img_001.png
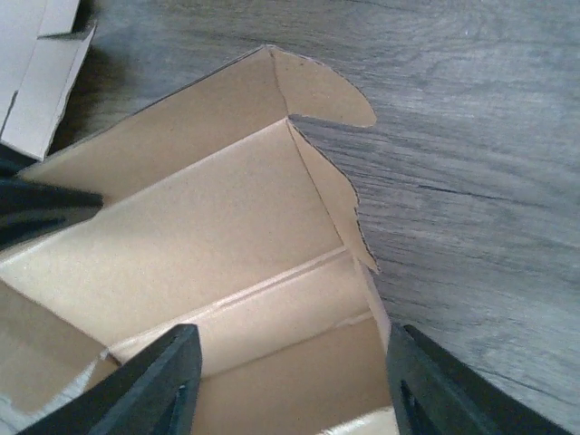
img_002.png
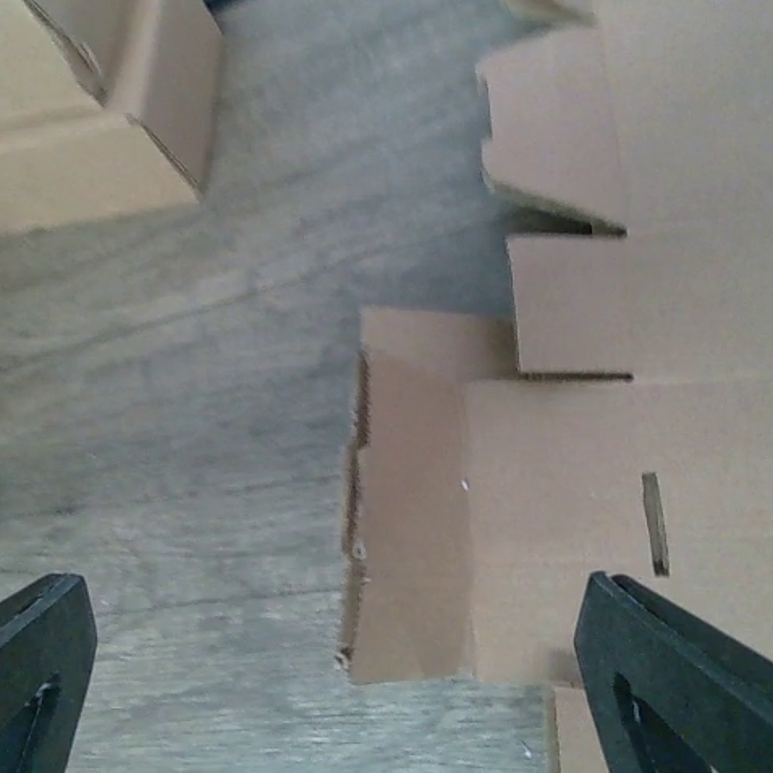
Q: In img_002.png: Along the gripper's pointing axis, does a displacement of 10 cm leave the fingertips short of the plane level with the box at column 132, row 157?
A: yes
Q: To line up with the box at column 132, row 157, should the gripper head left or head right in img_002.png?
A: left
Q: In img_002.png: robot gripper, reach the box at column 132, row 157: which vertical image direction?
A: up
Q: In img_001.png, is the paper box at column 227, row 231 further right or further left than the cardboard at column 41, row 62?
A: right
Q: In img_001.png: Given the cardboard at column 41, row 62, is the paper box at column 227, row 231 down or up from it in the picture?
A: down
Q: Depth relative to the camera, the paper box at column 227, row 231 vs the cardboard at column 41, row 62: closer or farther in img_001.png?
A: closer
